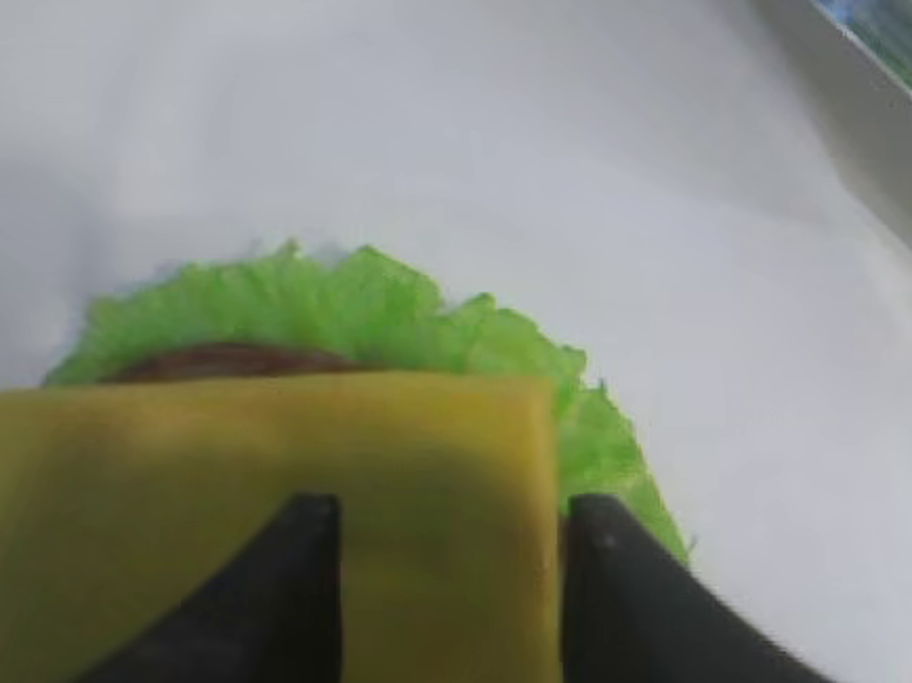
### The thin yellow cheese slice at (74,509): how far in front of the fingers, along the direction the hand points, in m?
Roughly 0.012 meters

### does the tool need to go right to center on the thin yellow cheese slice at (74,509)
No

